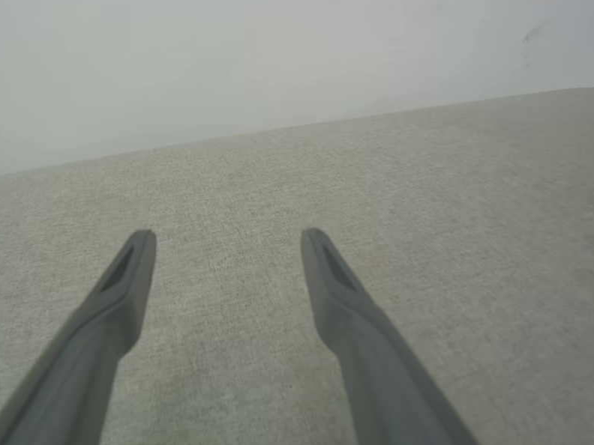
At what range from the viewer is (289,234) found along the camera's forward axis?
21.7 cm

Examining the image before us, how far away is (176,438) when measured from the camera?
0.414 feet

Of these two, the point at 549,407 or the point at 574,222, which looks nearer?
the point at 549,407

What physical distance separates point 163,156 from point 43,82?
9.60 inches

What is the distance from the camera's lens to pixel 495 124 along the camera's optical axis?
368mm

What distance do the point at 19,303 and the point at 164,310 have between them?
0.254 feet

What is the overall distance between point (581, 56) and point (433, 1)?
14.77 inches

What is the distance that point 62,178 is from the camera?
0.28m

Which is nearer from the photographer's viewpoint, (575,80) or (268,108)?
(268,108)

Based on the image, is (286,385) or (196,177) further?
(196,177)

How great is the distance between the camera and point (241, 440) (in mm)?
128

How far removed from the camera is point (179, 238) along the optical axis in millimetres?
212

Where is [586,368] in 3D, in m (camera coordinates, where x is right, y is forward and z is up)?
(0.116, 0.159, -0.059)

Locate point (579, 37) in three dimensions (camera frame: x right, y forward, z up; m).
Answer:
(0.507, 0.700, 0.333)

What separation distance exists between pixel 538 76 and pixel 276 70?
0.51m

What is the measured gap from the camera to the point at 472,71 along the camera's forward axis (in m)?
0.65

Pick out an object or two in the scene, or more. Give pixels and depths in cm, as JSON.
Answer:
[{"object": "pale wall", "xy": [139, 53], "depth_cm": 43.5}]

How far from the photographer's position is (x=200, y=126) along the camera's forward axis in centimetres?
52.0
